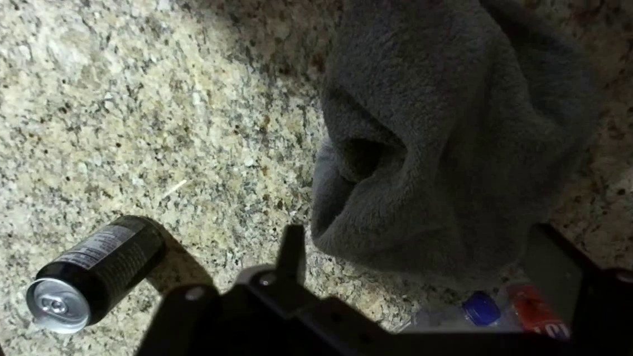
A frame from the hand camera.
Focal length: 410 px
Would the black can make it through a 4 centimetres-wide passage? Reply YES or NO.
NO
